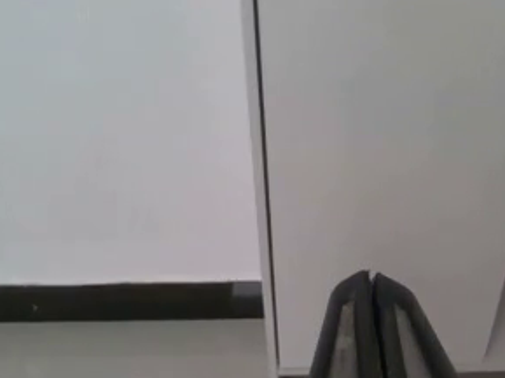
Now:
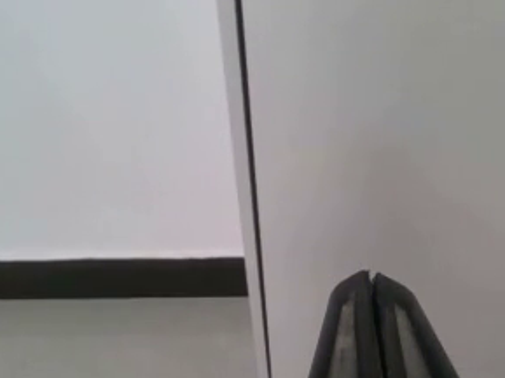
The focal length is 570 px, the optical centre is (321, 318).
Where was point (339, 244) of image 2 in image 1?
[331, 231]
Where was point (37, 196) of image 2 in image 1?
[83, 227]
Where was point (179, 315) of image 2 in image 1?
[197, 331]
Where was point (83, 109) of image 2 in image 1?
[125, 153]
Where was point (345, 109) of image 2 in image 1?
[331, 123]
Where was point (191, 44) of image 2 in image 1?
[214, 101]
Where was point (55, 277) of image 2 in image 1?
[92, 299]
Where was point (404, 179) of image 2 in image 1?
[377, 177]
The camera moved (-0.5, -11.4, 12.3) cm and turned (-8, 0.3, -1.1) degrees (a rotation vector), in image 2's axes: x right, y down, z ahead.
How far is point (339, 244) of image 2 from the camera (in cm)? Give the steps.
Match in image 1: (331, 231)
Lens distortion: small
With the camera's turn undone = (331, 231) rotated by (8, -0.3, 1.1) degrees = (331, 147)
Parallax in y = 147 - 244 = -97 px
Pixels from centre = 147 - 318 = -171 px
Depth = (focal length * move down - pixels from centre * move ahead) / parallax = (570 * (-11.4) - (-171) * 12.3) / (-97) = (-6498 - (-2103.3)) / (-97) = -4394.7 / (-97) = 45.3 cm
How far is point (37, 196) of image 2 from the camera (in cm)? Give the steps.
Match in image 1: (83, 227)
Lens distortion: small
With the camera's turn undone = (83, 227) rotated by (8, -0.3, 1.1) degrees = (74, 138)
Parallax in y = 138 - 196 = -58 px
Pixels from centre = 138 - 318 = -180 px
Depth = (focal length * move down - pixels from centre * move ahead) / parallax = (570 * (-11.4) - (-180) * 12.3) / (-58) = (-6498 - (-2214)) / (-58) = -4284 / (-58) = 73.9 cm
